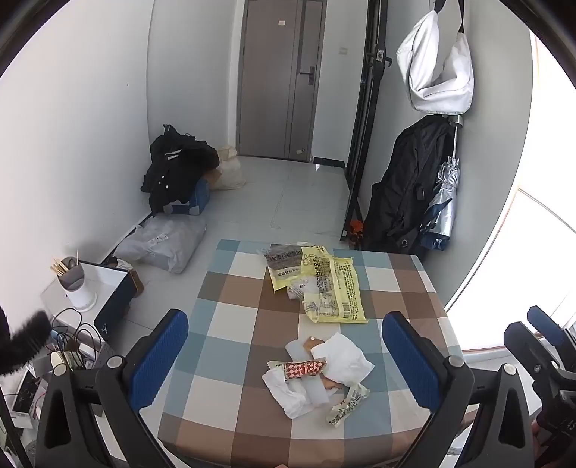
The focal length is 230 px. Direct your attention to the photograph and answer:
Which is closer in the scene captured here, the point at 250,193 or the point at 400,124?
the point at 400,124

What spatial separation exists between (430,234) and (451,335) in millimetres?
253

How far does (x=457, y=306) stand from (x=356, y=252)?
0.313m

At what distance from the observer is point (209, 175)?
130.1 centimetres

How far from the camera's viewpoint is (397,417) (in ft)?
0.652

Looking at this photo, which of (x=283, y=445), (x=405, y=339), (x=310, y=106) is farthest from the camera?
(x=310, y=106)

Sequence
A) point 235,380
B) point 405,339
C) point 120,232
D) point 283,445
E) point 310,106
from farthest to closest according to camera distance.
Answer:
point 310,106
point 120,232
point 235,380
point 283,445
point 405,339

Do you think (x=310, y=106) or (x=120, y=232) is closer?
(x=120, y=232)

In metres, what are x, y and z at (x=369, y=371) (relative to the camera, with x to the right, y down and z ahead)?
(0.108, 0.178, 0.249)

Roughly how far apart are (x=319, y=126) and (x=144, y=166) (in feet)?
6.025

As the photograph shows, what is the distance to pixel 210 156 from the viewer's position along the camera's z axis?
1.235 metres

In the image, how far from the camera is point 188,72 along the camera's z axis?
124.7cm

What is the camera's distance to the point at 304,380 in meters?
0.240

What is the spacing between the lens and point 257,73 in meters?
2.001

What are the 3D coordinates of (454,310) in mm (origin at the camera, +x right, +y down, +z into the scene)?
(423, 185, 447)

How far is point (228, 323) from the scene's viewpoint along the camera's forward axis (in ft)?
1.010

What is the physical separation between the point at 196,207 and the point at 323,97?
68.61 inches

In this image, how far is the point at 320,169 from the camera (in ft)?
7.714

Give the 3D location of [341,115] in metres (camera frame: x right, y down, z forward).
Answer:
(0.570, -1.258, 2.158)

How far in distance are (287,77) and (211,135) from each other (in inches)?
39.80

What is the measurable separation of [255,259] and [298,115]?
2249 mm

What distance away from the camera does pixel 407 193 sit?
497mm
